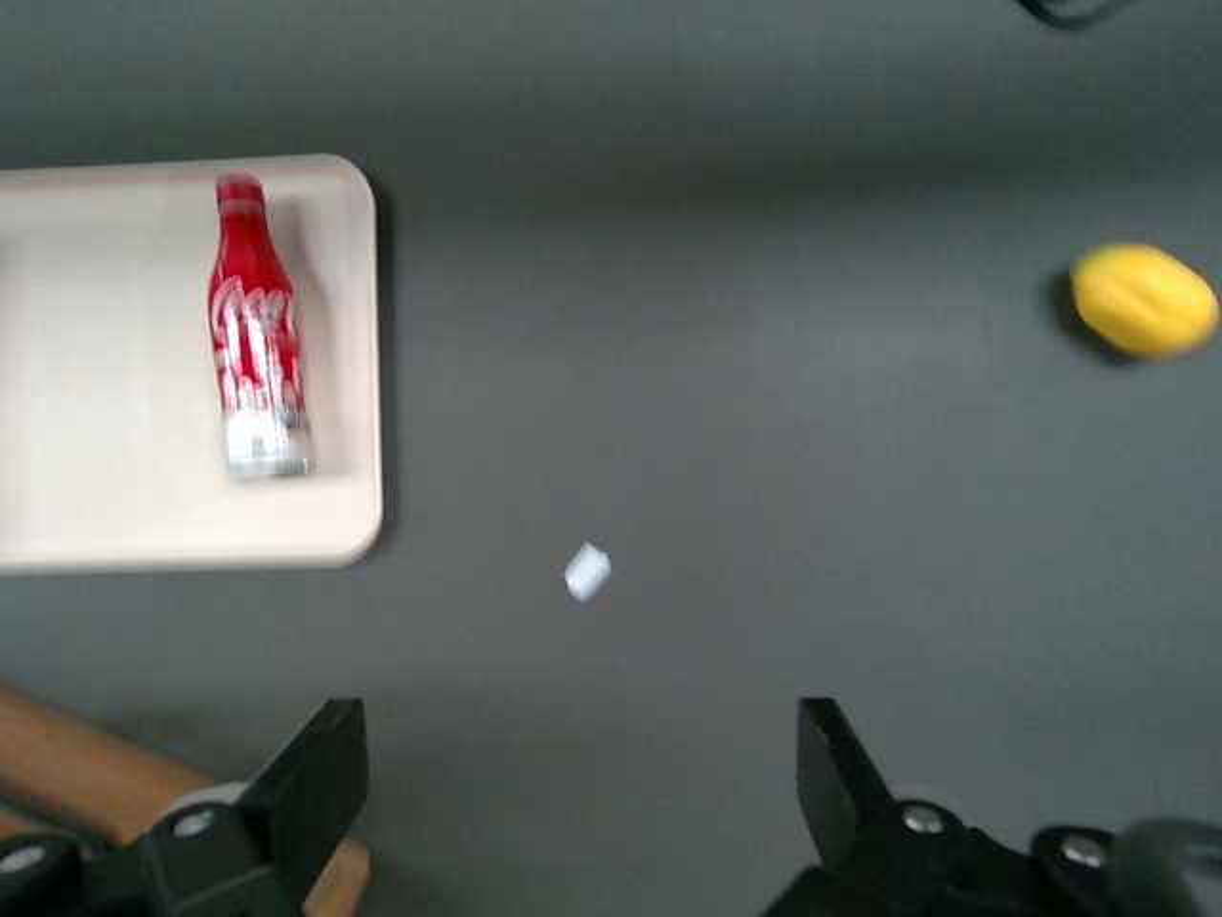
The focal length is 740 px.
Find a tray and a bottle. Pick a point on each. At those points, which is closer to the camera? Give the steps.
Tray: pixel (117, 482), depth ≈ 49.8 cm
Bottle: pixel (252, 306), depth ≈ 45.2 cm
Comparison: 45.2 < 49.8
Closer: bottle
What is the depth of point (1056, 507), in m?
0.475
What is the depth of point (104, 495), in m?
0.498
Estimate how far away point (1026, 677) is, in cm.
47.3
